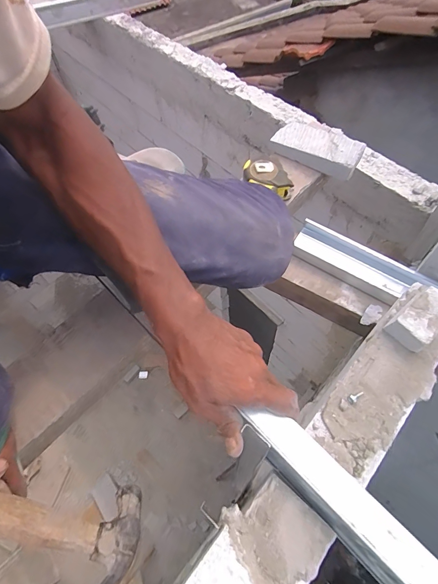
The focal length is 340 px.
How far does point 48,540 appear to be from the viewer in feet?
1.292

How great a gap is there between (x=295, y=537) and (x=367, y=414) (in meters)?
0.135

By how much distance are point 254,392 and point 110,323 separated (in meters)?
0.288

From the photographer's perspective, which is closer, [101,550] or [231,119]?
[101,550]

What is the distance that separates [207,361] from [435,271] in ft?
1.541

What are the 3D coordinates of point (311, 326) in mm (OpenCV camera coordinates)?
(443, 155, 1657)

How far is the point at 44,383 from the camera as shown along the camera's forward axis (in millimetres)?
502

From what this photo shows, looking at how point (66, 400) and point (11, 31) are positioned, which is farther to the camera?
point (66, 400)

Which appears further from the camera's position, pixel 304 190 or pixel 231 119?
pixel 231 119

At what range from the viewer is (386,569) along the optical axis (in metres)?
0.313

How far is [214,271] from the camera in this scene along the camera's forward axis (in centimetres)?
40.4

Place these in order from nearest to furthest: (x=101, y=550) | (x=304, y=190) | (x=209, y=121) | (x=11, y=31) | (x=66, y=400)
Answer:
(x=11, y=31) < (x=101, y=550) < (x=66, y=400) < (x=304, y=190) < (x=209, y=121)

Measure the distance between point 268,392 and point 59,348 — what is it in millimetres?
335

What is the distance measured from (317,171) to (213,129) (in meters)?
0.742

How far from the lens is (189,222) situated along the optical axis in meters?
0.384

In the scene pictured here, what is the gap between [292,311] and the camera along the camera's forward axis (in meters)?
1.700

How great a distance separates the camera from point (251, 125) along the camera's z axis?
105.8 centimetres

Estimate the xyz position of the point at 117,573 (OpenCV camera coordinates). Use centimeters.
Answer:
(-10.2, 28.3, 39.5)

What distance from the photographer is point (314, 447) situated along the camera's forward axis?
1.116 feet

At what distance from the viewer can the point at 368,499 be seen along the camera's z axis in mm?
321

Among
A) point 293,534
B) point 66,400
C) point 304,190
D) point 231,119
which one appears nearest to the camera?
point 293,534

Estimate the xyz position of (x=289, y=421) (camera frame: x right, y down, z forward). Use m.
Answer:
(0.070, 0.124, 0.353)

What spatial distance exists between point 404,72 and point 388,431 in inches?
60.34
